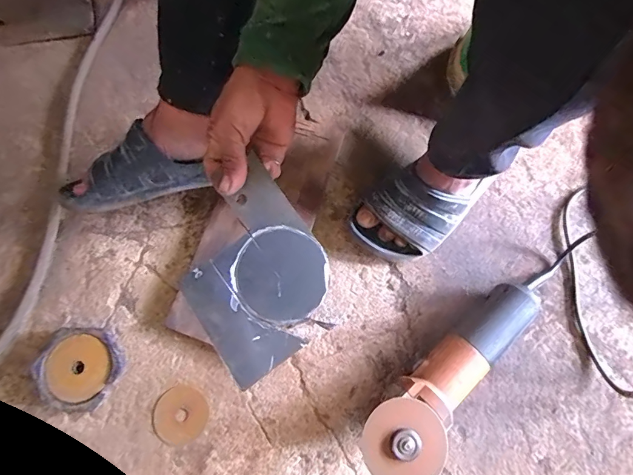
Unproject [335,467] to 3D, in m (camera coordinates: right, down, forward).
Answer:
(0.023, 0.279, 0.492)

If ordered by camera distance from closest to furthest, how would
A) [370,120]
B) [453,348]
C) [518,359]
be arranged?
[453,348]
[518,359]
[370,120]

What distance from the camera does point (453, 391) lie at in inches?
17.89

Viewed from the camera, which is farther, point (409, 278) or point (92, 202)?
point (409, 278)

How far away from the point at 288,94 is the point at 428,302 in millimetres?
334

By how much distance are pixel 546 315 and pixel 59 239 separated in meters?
0.667

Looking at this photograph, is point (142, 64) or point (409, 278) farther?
point (142, 64)

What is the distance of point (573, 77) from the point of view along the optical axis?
370 mm

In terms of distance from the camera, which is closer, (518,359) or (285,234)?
(285,234)

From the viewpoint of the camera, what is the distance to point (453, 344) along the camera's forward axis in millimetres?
479

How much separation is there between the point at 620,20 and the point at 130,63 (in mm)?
636

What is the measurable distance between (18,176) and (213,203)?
282 millimetres

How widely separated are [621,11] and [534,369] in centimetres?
40.7

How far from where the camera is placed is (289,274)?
1.218 ft

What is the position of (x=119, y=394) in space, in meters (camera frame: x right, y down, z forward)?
(-0.245, 0.195, 0.505)

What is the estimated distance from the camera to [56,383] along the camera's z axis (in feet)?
1.592

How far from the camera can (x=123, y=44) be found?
2.135 ft

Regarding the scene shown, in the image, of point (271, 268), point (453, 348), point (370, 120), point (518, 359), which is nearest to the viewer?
point (271, 268)

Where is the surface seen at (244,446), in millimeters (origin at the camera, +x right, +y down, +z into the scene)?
(-88, 256, 495)

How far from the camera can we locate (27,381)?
0.499 meters

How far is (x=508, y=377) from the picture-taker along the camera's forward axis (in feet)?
1.715

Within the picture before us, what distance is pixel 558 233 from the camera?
0.574m

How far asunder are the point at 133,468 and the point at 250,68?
471mm
